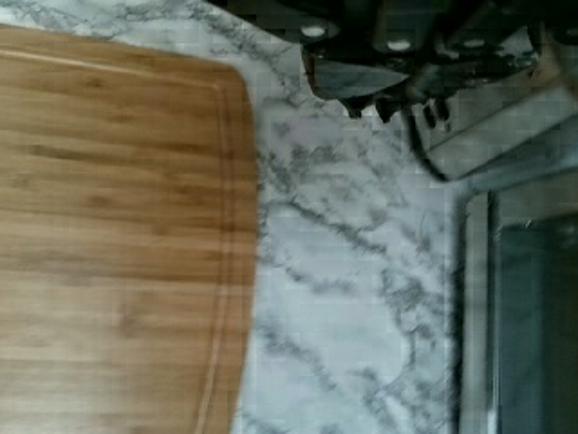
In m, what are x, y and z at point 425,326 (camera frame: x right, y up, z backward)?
(0.104, -0.084, -0.431)

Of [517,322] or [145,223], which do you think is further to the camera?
[517,322]

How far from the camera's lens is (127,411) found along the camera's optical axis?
339 millimetres

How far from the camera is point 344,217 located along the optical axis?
0.428 m

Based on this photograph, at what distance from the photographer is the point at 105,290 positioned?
34.9 centimetres

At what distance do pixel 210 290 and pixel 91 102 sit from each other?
0.486 feet

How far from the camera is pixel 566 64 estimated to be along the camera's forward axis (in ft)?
1.016

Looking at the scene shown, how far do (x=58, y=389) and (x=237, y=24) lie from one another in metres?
0.289

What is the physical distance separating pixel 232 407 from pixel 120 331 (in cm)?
8.6

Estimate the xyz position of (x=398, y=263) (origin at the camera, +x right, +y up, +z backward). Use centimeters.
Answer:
(8.4, -3.6, -43.4)

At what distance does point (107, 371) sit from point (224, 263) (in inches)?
3.91

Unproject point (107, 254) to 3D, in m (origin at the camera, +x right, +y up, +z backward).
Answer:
(-0.116, -0.024, -0.353)

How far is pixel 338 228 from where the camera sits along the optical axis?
42.5cm

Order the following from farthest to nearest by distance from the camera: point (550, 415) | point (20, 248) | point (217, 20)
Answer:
1. point (217, 20)
2. point (550, 415)
3. point (20, 248)

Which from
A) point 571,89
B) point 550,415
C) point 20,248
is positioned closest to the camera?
point 571,89

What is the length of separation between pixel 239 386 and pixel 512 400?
184 mm

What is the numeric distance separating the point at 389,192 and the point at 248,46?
0.522 feet

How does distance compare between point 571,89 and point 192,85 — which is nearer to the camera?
point 571,89

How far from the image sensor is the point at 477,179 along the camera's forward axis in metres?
0.469

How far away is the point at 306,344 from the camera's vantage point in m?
0.400

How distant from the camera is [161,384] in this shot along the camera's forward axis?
0.348 metres

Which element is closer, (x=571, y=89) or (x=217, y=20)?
(x=571, y=89)

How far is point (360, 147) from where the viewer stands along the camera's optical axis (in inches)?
17.48
